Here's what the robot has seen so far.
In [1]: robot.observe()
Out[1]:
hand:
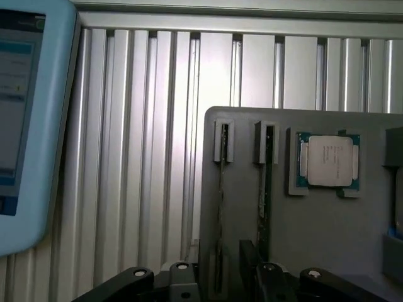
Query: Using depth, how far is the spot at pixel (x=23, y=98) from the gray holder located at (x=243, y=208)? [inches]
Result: 8.1 inches
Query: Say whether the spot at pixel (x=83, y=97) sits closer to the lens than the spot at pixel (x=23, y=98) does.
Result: no
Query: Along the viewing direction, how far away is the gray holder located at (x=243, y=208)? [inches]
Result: 8.7 inches
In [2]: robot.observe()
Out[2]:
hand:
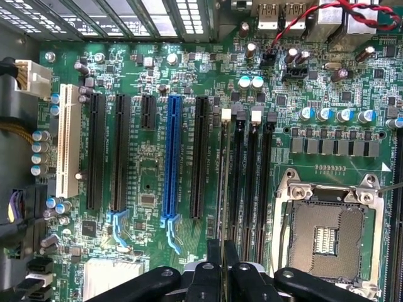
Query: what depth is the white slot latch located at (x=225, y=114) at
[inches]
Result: 6.7 inches
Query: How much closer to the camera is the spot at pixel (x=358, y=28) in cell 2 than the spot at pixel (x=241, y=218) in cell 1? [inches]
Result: 2.8 inches
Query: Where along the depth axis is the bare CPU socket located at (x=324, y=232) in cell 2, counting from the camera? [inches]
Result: 7.1 inches
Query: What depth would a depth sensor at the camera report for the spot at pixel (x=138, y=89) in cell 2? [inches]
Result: 7.6 inches
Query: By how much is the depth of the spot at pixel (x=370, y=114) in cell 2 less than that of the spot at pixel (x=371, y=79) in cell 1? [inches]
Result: 2.4 inches
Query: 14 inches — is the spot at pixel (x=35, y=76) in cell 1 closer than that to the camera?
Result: yes
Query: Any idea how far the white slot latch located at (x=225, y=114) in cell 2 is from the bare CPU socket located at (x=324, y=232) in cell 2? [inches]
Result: 4.5 inches
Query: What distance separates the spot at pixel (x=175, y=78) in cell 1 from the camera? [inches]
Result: 9.2 inches
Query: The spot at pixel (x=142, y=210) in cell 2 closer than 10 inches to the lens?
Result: yes
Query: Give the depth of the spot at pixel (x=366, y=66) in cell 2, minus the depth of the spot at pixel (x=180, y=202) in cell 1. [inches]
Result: -2.1 inches
